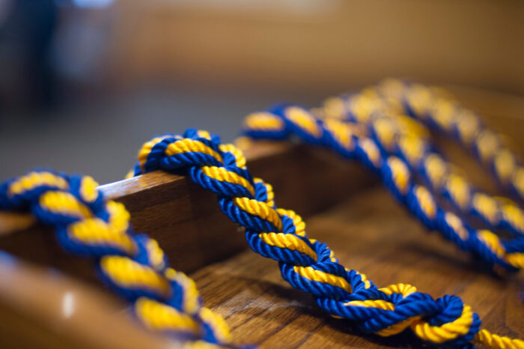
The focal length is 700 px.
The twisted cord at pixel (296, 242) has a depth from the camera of 0.142 metres.
